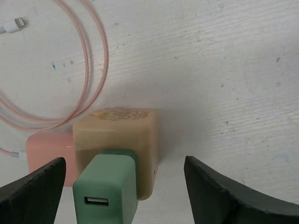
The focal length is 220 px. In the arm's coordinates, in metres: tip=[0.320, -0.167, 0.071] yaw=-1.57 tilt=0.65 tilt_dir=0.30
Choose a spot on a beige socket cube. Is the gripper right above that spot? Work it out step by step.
Beige socket cube: at (117, 141)
Going straight down, the gripper lands at: (125, 159)
Error right in the image: about -0.005 m
Error up in the image: about 0.013 m
Image right, in the arm's axes = (cos(yaw), sin(yaw)) = (cos(-1.57), sin(-1.57)) = (0.001, -1.000)
Image up, in the arm's axes = (-sin(yaw), cos(yaw)) = (1.000, 0.001)
Move = error right * image right + error up * image up = -0.005 * (0.001, -1.000) + 0.013 * (1.000, 0.001) = (0.013, 0.005) m
New position = tip + move = (0.320, -0.167) + (0.013, 0.005) = (0.333, -0.162) m
Distance to move = sqrt(0.013^2 + 0.005^2) = 0.014 m
Lined up (within 0.02 m)? 0.014 < 0.02, so yes
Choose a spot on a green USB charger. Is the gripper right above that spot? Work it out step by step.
Green USB charger: at (105, 204)
Going straight down, the gripper lands at: (125, 159)
Error right in the image: about 0.001 m
Error up in the image: about -0.007 m
Image right, in the arm's axes = (cos(yaw), sin(yaw)) = (cos(-1.57), sin(-1.57)) = (0.001, -1.000)
Image up, in the arm's axes = (-sin(yaw), cos(yaw)) = (1.000, 0.001)
Move = error right * image right + error up * image up = 0.001 * (0.001, -1.000) + (-0.007) * (1.000, 0.001) = (-0.007, -0.001) m
New position = tip + move = (0.320, -0.167) + (-0.007, -0.001) = (0.313, -0.168) m
Distance to move = sqrt((-0.007)^2 + (-0.001)^2) = 0.007 m
Lined up (within 0.02 m)? 0.007 < 0.02, so yes
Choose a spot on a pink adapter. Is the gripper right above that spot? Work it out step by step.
Pink adapter: at (48, 152)
Going straight down, the gripper lands at: (125, 159)
Error right in the image: about -0.065 m
Error up in the image: about -0.006 m, after correcting for the viewing angle (in raw pixels, the point is above the landing spot)
Image right, in the arm's axes = (cos(yaw), sin(yaw)) = (cos(-1.57), sin(-1.57)) = (0.001, -1.000)
Image up, in the arm's axes = (-sin(yaw), cos(yaw)) = (1.000, 0.001)
Move = error right * image right + error up * image up = -0.065 * (0.001, -1.000) + (-0.006) * (1.000, 0.001) = (-0.006, 0.065) m
New position = tip + move = (0.320, -0.167) + (-0.006, 0.065) = (0.314, -0.102) m
Distance to move = sqrt((-0.006)^2 + 0.065^2) = 0.065 m
Lined up (within 0.02 m)? 0.065 >= 0.02, so no
